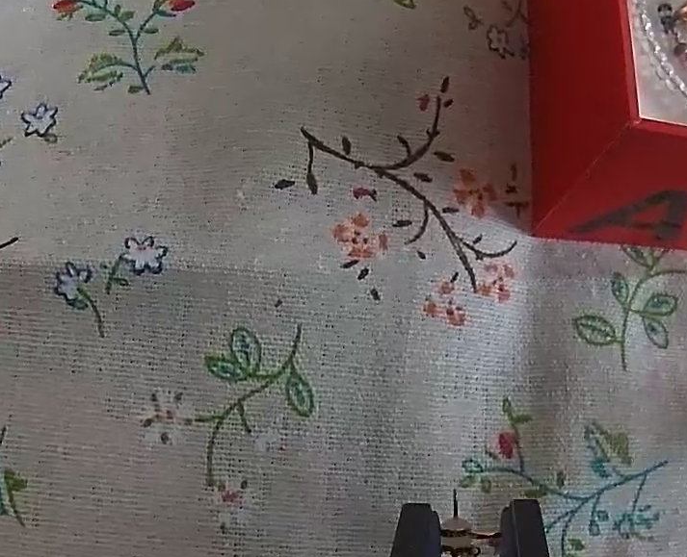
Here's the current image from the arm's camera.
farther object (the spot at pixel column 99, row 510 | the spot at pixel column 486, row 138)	spot at pixel column 486, row 138
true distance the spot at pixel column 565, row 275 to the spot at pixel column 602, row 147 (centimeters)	4.4
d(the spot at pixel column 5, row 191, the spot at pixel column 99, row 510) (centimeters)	7.0
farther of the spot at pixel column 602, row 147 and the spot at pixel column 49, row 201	spot at pixel column 49, row 201
